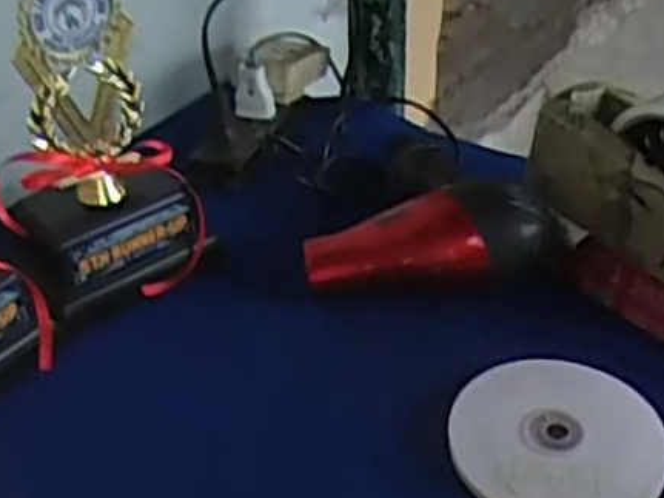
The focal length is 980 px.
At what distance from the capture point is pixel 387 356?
541mm

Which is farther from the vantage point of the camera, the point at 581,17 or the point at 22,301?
the point at 581,17

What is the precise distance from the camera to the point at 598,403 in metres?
0.510

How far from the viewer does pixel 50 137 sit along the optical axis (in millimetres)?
563

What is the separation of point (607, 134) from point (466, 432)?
0.194 metres

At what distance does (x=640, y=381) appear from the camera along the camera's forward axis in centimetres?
52.3

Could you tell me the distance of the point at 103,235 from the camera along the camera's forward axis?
1.893 feet

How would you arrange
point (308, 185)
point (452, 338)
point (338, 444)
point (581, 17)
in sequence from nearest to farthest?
point (338, 444), point (452, 338), point (308, 185), point (581, 17)

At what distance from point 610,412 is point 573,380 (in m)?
0.029

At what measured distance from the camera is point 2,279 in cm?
53.5

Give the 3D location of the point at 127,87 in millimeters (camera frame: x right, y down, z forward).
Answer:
(-119, -94, 572)

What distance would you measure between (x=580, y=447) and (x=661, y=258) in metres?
0.126

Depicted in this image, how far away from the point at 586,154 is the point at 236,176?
253mm

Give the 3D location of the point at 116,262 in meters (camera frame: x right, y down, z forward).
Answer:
(-0.129, 0.008, 0.590)

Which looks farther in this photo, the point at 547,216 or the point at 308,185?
the point at 308,185

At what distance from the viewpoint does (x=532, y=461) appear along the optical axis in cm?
48.7

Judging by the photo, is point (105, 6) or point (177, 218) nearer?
point (105, 6)

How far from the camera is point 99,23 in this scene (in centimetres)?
53.9

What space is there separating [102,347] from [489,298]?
21.9 centimetres

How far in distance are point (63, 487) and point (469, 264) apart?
253 mm

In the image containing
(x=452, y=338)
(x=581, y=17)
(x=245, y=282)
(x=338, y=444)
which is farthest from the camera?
(x=581, y=17)

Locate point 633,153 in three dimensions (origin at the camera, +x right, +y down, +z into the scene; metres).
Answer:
(0.171, -0.054, 0.558)

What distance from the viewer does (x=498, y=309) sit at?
0.556 meters
